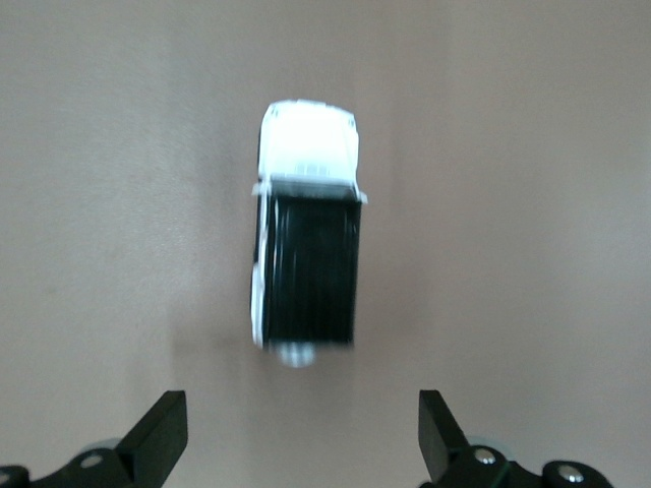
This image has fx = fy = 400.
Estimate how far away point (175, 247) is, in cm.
20.6
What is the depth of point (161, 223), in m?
0.204
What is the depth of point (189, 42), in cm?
20.2
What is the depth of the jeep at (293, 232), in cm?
14.8
